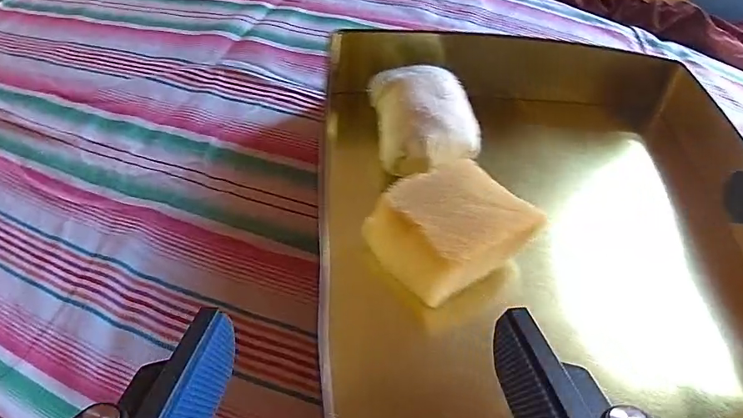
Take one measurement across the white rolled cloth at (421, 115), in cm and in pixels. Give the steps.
Actual span ≈ 5.6 cm
Edges: (376, 128), (470, 103)
Span in pixels = sqrt((470 - 376)^2 + (128 - 103)^2) = 97 px
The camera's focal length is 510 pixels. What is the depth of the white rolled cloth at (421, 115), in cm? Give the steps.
Distance = focal length * actual span / span in pixels = 510 * 5.6 / 97 = 29.4 cm
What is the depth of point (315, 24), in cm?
41.8
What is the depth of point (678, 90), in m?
0.333
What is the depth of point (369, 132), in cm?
32.2
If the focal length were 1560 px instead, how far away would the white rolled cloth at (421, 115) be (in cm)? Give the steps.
Distance = focal length * actual span / span in pixels = 1560 * 5.6 / 97 = 90.1 cm
